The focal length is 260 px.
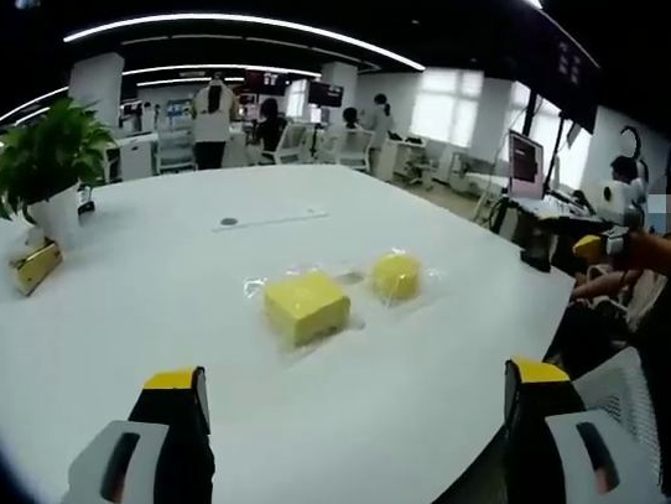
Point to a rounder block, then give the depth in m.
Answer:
(396,278), 0.382 m

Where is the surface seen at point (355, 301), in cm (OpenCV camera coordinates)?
(2.9, 7.2, 37.6)

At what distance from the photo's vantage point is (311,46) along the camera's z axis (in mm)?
4379

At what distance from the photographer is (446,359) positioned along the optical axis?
11.26 inches

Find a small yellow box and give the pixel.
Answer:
(34, 266)

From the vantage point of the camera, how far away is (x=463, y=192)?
174.43 inches

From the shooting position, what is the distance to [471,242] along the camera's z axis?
62.6cm

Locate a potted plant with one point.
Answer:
(46,175)

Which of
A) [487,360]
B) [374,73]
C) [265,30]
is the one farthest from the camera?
[374,73]

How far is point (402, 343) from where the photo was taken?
1.017ft

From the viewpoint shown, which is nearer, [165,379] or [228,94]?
[165,379]

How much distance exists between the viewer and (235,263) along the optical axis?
0.424 metres

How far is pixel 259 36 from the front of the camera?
3718 millimetres

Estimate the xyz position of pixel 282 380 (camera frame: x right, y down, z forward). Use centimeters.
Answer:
(-5.6, 13.3, 24.5)

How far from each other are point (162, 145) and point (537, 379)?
3322 millimetres

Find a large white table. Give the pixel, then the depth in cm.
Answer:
[141,321], 27.0 cm

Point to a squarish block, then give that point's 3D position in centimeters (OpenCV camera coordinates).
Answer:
[307, 306], at (-3.2, 6.2, 29.4)

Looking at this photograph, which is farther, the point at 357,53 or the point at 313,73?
the point at 313,73

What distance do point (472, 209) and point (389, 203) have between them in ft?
11.608

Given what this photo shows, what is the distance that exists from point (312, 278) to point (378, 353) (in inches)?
5.05

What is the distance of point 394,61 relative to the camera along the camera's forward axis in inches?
192.17

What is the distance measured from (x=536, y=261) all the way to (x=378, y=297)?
481mm
